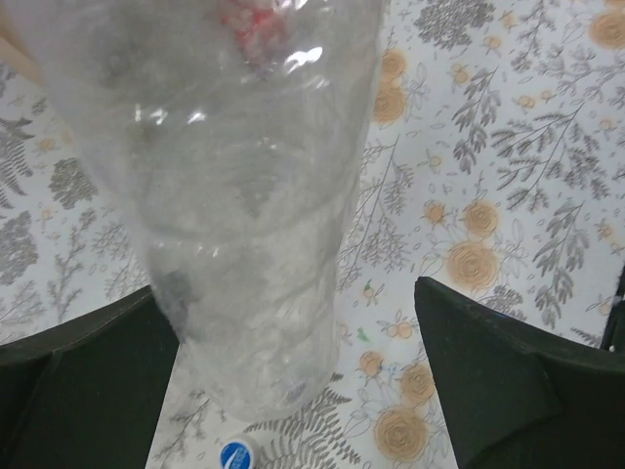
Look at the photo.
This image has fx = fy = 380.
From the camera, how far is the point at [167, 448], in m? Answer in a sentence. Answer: The range from the camera to the point at [167, 448] is 0.318 m.
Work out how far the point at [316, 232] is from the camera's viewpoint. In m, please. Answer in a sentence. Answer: The z-distance from the camera to the point at [316, 232] is 0.321 m.
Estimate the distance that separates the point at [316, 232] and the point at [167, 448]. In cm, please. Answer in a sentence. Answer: The distance of the point at [316, 232] from the point at [167, 448] is about 22.1 cm.
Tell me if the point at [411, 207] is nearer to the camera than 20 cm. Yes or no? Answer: No.
